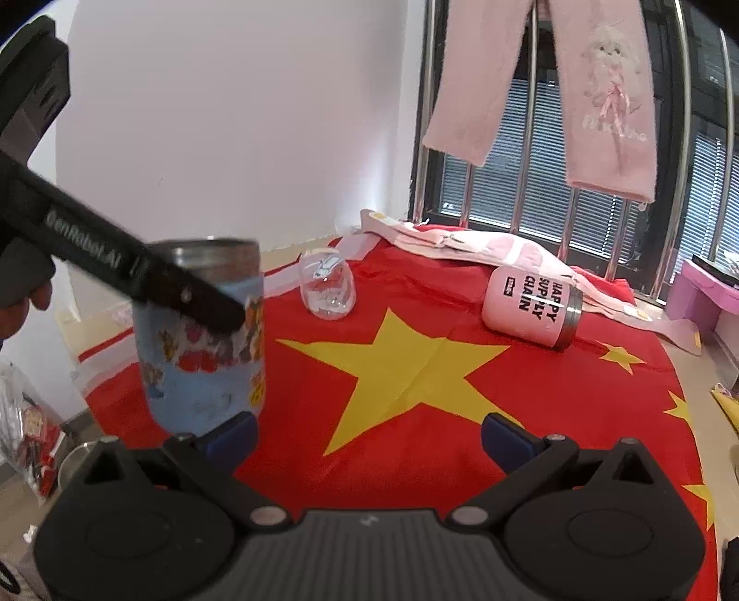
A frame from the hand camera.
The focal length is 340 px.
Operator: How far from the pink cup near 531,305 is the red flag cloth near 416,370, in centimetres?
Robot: 15.8
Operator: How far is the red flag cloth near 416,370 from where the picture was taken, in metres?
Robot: 0.329
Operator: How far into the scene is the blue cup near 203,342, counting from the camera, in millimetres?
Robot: 159
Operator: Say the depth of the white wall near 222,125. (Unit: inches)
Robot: 18.0
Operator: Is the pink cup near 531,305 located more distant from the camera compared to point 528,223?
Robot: no
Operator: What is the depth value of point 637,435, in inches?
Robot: 9.8
